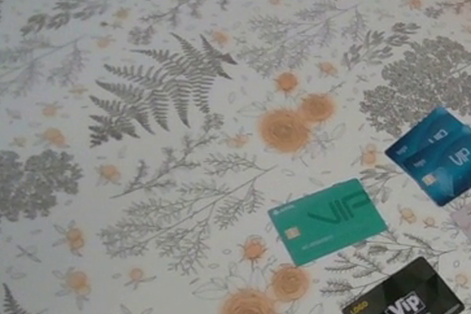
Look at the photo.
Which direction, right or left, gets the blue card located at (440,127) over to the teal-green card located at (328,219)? Left
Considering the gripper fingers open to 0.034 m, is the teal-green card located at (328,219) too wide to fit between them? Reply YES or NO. YES
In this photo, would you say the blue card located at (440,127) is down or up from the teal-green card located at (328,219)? Up
